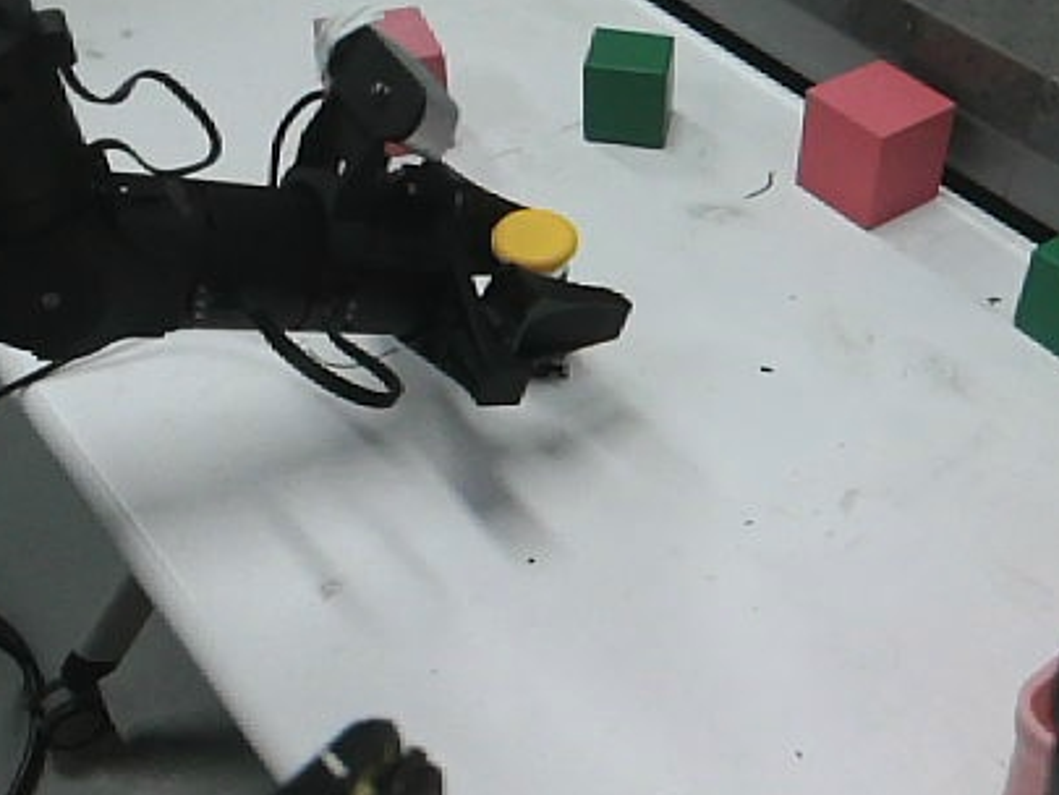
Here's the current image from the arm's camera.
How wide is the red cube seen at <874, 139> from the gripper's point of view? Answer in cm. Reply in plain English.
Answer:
roughly 8 cm
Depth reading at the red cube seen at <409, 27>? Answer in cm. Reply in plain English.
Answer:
73 cm.
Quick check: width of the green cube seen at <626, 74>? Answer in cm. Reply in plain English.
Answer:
Something like 5 cm.
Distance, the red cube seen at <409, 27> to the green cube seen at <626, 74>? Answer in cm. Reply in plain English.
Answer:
Somewhere around 12 cm.
